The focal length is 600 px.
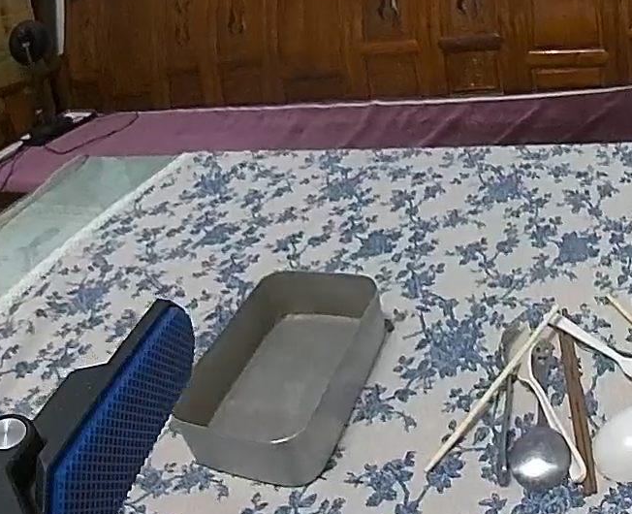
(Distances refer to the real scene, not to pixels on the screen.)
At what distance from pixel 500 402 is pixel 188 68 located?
162.7cm

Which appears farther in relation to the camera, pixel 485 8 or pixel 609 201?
pixel 485 8

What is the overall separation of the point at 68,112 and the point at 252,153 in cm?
137.3

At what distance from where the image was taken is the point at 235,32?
66.96 inches

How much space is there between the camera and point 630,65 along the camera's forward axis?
1242 mm

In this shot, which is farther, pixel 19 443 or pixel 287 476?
pixel 287 476

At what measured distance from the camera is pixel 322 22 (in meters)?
1.569

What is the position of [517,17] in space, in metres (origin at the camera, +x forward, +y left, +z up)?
(1.338, -0.493, 0.590)

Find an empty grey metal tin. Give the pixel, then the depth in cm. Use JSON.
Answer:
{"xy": [283, 384], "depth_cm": 52.6}

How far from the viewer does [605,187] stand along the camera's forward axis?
690 mm

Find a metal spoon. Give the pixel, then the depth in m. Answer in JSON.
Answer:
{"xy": [540, 453], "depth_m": 0.398}

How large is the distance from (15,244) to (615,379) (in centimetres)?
87.5

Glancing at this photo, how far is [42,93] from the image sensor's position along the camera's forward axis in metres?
1.962

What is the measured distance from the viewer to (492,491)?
384mm

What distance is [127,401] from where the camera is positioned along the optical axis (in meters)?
0.100

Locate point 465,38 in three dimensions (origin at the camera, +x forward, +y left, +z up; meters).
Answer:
(1.406, -0.373, 0.551)

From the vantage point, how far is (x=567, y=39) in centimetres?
129.6

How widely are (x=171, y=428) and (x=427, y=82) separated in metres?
1.224

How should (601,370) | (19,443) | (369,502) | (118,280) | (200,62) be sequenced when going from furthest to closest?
(200,62) → (118,280) → (601,370) → (369,502) → (19,443)
